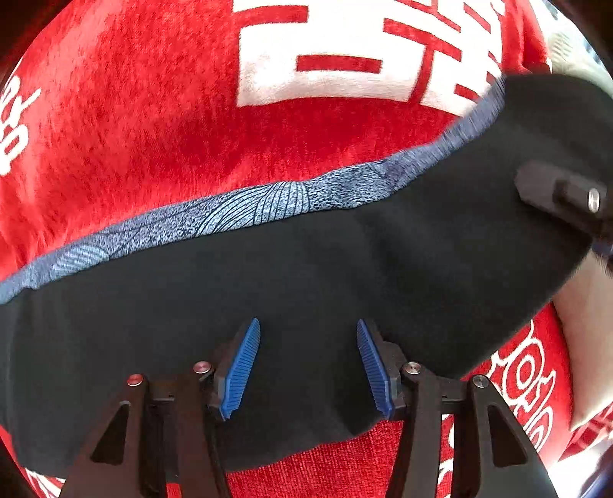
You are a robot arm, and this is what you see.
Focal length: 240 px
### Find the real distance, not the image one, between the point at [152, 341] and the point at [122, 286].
4.5 cm.

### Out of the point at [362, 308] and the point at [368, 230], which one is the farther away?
The point at [368, 230].

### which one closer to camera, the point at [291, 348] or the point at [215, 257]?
The point at [291, 348].

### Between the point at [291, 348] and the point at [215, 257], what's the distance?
6.6 cm.

